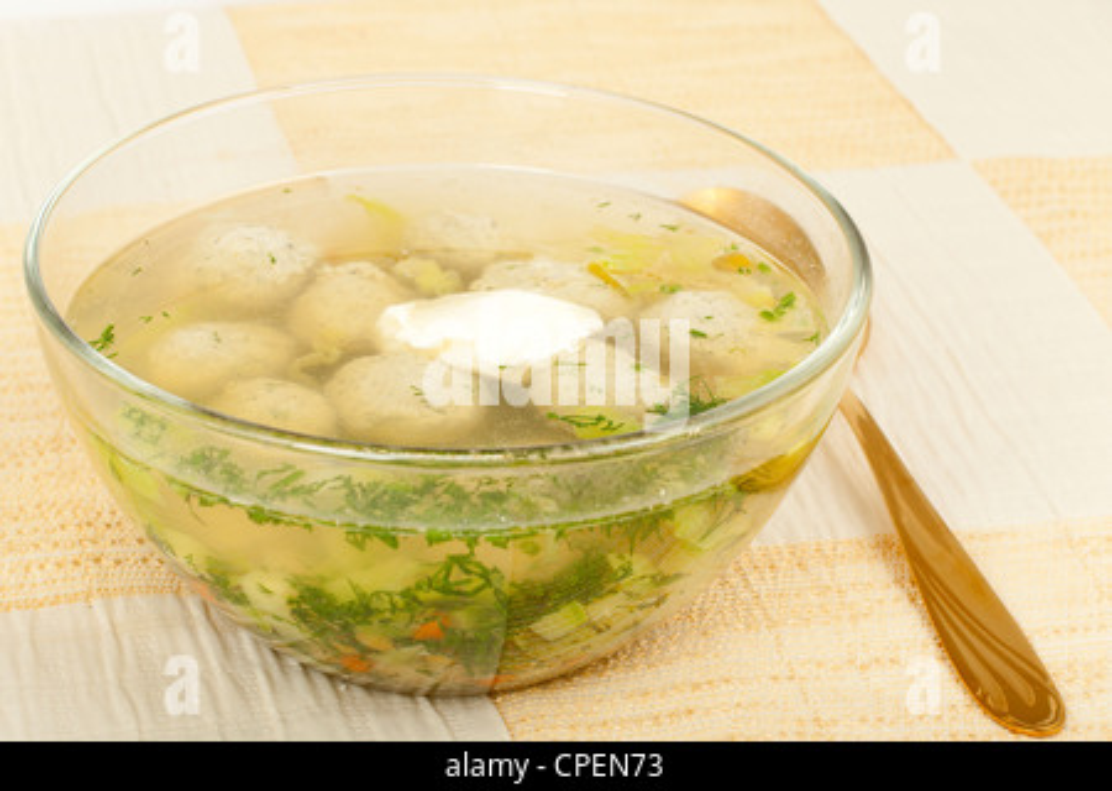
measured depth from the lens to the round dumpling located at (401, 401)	0.426 m
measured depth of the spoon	0.486 m
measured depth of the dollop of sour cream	0.467 m
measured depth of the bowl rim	0.376 m
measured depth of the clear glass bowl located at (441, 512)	0.387 m
